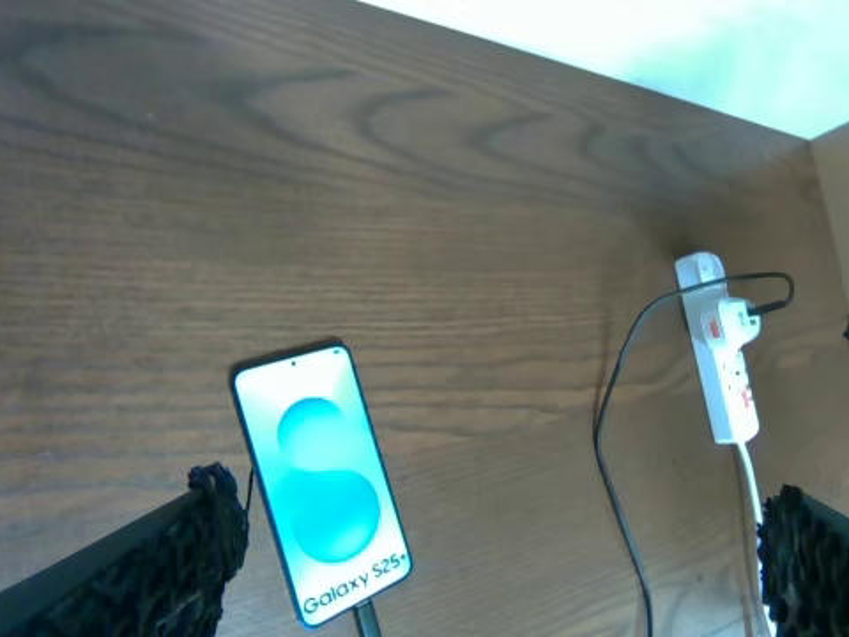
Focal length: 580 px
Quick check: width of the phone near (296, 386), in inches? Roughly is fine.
About 3 in.

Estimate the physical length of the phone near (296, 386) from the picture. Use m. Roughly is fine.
It's 0.16 m long.

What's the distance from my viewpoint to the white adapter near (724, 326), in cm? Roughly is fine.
57 cm.

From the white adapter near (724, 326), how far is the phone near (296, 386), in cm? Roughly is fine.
Best guess: 41 cm.

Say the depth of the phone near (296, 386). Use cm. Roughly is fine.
35 cm, roughly.

